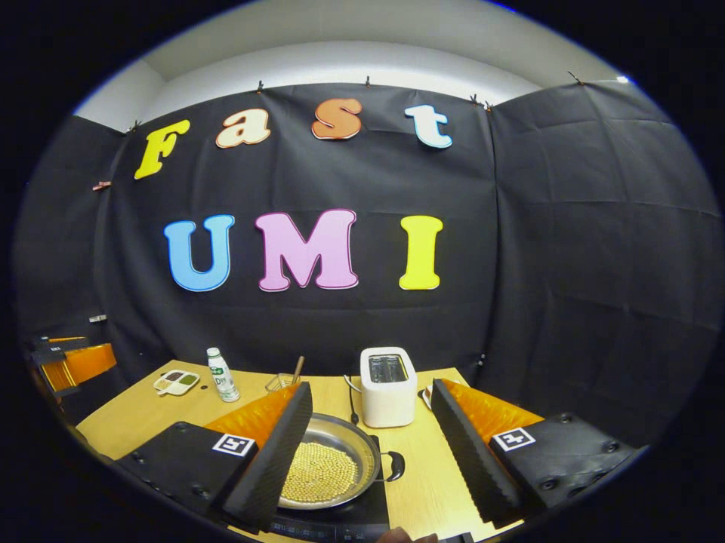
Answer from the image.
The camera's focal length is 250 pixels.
Between the toaster at <387, 385> and the spot at <427, 195>, the one that comes first in depth is the toaster at <387, 385>.
The spot at <200, 252> is at a depth of 812 millimeters.
The camera is separated from the spot at <556, 318> by 668 millimeters.
The spot at <221, 344> appears at a camera distance of 856 millimeters.
Along the camera's viewing axis, the spot at <486, 358> is 973 millimeters out.
The spot at <458, 297> is at a depth of 970 millimeters.
The range from the camera to the spot at <405, 161> is 939 millimeters.
